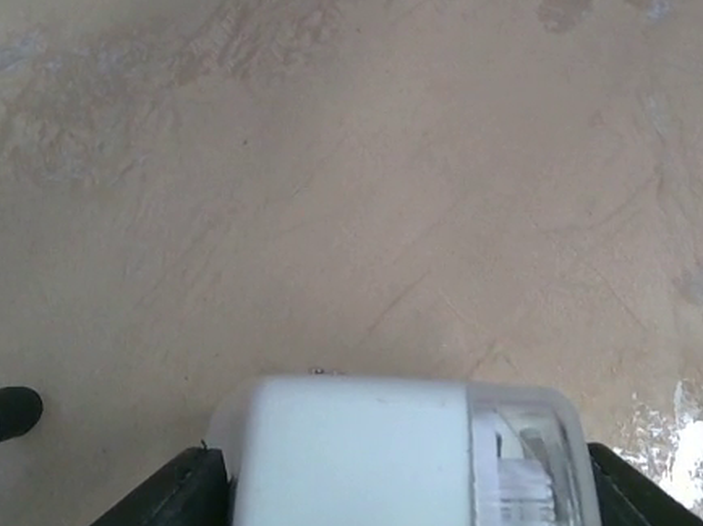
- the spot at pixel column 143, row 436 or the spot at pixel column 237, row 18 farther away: the spot at pixel column 237, row 18
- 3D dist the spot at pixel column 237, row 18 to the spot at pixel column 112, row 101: 7.7 centimetres
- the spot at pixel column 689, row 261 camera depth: 28.5 centimetres
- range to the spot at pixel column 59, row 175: 30.0 centimetres
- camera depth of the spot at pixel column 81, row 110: 31.3 centimetres
